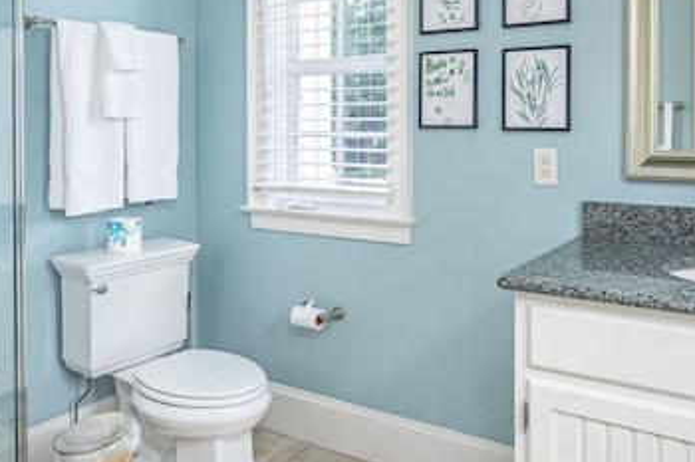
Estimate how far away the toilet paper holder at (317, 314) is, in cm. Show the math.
Edge pixels: (293, 307), (342, 319)
True size: about 18.5 cm
Apparent size = sqrt((342 - 293)^2 + (319 - 307)^2) = 50 px
Focal length: about 670 px
Distance = focal length * true size / apparent size = 670 * 18.5 / 50 = 247.9 cm
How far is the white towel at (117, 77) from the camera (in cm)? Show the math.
Edge pixels: (119, 22), (120, 120)
True size: about 34.3 cm
Apparent size = sqrt((120 - 119)^2 + (120 - 22)^2) = 98 px
Distance = focal length * true size / apparent size = 670 * 34.3 / 98 = 234.5 cm
